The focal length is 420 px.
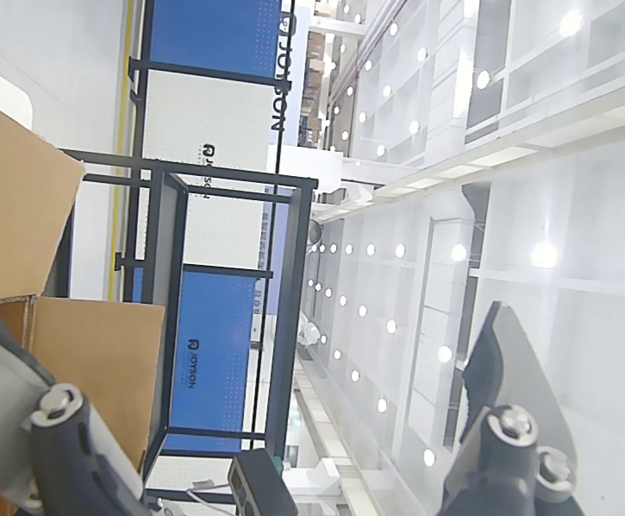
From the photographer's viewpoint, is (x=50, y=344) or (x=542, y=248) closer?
(x=50, y=344)

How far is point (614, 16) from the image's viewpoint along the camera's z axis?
3712 millimetres

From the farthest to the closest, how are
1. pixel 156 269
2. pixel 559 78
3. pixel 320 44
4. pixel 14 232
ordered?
pixel 320 44 > pixel 559 78 > pixel 156 269 > pixel 14 232

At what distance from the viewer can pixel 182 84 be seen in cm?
298.9

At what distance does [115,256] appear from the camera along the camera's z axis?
2.95 m

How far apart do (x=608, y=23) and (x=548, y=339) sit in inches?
116.31

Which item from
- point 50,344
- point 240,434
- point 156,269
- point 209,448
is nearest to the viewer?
point 50,344

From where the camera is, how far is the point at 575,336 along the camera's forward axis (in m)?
4.09

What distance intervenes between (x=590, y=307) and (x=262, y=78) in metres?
3.64

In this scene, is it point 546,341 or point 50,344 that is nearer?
point 50,344

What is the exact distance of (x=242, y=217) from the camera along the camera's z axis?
3.06 metres

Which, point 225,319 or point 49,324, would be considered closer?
point 49,324

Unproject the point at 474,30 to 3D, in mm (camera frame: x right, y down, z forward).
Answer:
(1827, -2559, 4863)

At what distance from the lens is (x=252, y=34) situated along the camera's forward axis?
9.877ft

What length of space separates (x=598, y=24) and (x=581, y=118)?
83.2 cm

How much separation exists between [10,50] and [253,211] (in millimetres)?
1778

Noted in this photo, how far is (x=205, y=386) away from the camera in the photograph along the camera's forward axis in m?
3.10

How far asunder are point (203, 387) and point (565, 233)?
12.521 feet

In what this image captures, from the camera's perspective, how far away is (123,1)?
2617mm

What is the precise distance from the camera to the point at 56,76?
6.176 feet

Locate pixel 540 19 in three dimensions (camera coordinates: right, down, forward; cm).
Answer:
(223.4, -233.8, 422.0)

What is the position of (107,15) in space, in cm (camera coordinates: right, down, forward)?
(-118.8, -141.1, 237.8)

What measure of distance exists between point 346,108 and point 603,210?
385.7 cm
